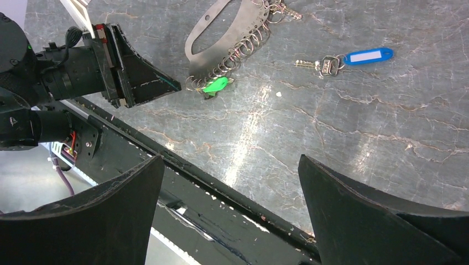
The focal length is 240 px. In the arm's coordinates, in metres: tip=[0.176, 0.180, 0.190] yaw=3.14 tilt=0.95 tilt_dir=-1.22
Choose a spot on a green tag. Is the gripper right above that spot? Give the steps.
Green tag: pixel (217, 85)
Spot straight below the gripper: (291, 143)
Error right in the picture ≈ -0.096 m
Error up in the picture ≈ 0.080 m
Picture right, in the arm's axes = (cos(yaw), sin(yaw)) = (cos(3.14), sin(3.14)) = (-1.000, 0.002)
Picture up, in the arm's axes = (-sin(yaw), cos(yaw)) = (-0.002, -1.000)
Move = error right × picture right + error up × picture up = -0.096 × (-1.000, 0.002) + 0.080 × (-0.002, -1.000) = (0.096, -0.080) m
Target = tip + move = (0.176, 0.180) + (0.096, -0.080) = (0.272, 0.100) m
Length of the move = √(0.096² + (-0.080)²) = 0.125 m
Lined up (within 0.02 m)? 0.125 ≥ 0.02, so no
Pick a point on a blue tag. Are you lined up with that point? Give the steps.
Blue tag: pixel (380, 54)
Spot straight below the gripper: (291, 143)
Error right in the picture ≈ 0.099 m
Error up in the picture ≈ 0.098 m
Picture right, in the arm's axes = (cos(yaw), sin(yaw)) = (cos(3.14), sin(3.14)) = (-1.000, 0.002)
Picture up, in the arm's axes = (-sin(yaw), cos(yaw)) = (-0.002, -1.000)
Move = error right × picture right + error up × picture up = 0.099 × (-1.000, 0.002) + 0.098 × (-0.002, -1.000) = (-0.099, -0.098) m
Target = tip + move = (0.176, 0.180) + (-0.099, -0.098) = (0.077, 0.082) m
Length of the move = √((-0.099)² + (-0.098)²) = 0.139 m
Lined up (within 0.02 m)? 0.139 ≥ 0.02, so no
